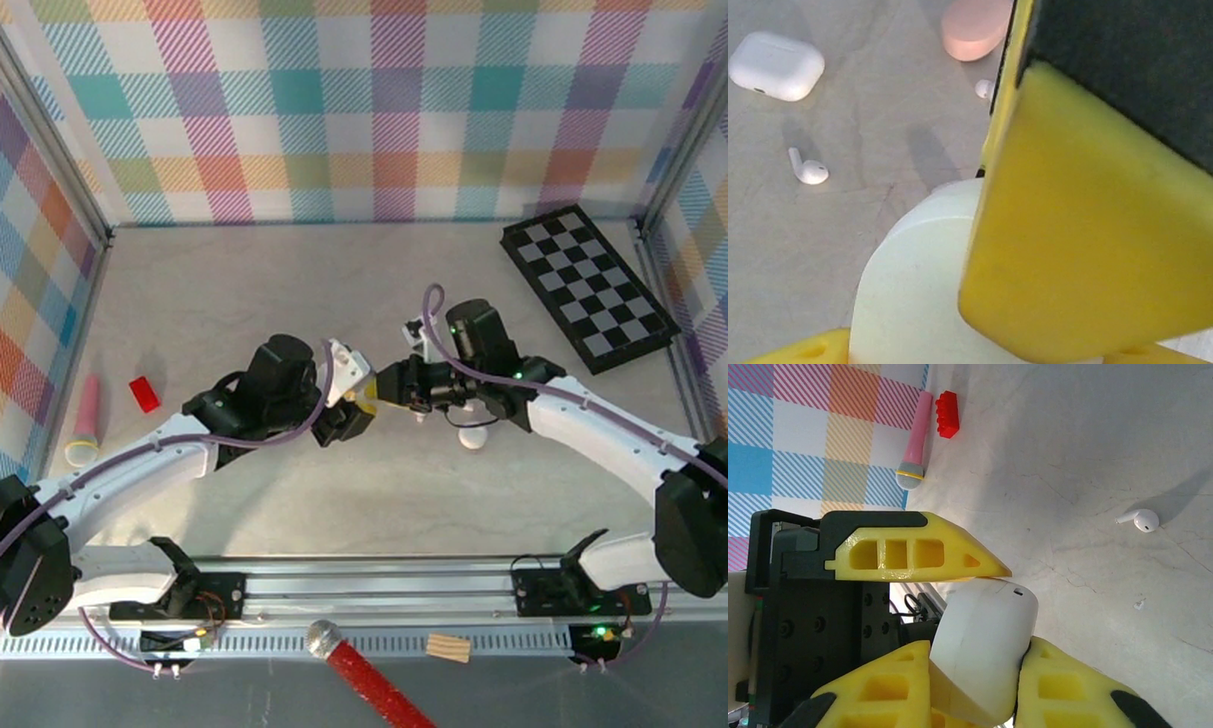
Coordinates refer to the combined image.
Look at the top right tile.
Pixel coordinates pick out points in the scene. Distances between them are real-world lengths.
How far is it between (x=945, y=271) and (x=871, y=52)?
0.297 m

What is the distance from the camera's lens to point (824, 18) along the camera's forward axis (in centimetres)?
34.8

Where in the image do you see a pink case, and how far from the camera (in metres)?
(976, 24), 0.318 metres

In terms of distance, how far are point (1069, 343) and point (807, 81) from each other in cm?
28.3

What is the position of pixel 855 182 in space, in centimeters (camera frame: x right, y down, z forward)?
(-7.1, 0.0, 28.6)

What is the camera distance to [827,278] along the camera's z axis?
0.258 meters

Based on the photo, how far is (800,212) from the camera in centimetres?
27.5

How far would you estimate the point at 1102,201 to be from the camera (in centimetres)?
4.5

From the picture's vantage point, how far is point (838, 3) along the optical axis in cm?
35.6

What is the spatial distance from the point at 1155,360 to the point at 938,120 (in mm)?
255

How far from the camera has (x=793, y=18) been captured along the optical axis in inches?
13.65

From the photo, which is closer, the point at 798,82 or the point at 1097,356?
the point at 1097,356

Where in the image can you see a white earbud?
(807,170)

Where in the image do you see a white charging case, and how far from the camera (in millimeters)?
(936, 356), 68 millimeters

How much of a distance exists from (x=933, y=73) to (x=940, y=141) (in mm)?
58

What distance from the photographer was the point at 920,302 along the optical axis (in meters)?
0.067

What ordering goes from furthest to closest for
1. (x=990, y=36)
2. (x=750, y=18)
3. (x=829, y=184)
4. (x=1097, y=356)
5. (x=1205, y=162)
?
1. (x=750, y=18)
2. (x=990, y=36)
3. (x=829, y=184)
4. (x=1097, y=356)
5. (x=1205, y=162)

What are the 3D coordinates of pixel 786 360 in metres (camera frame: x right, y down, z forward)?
(-0.029, 0.028, 0.071)

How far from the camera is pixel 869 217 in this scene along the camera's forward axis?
0.276 m

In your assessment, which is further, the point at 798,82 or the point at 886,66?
the point at 886,66
